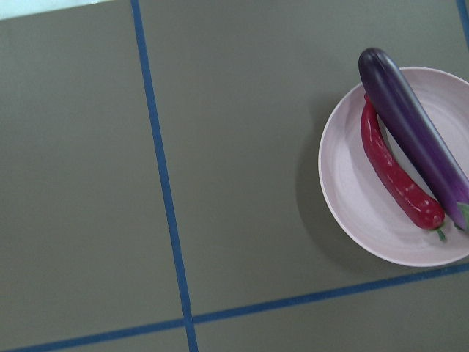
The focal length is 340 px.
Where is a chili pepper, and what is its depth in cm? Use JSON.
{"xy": [423, 210], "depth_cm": 37.0}
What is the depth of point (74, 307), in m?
0.389
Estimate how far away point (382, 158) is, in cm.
37.9
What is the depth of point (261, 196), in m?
0.403
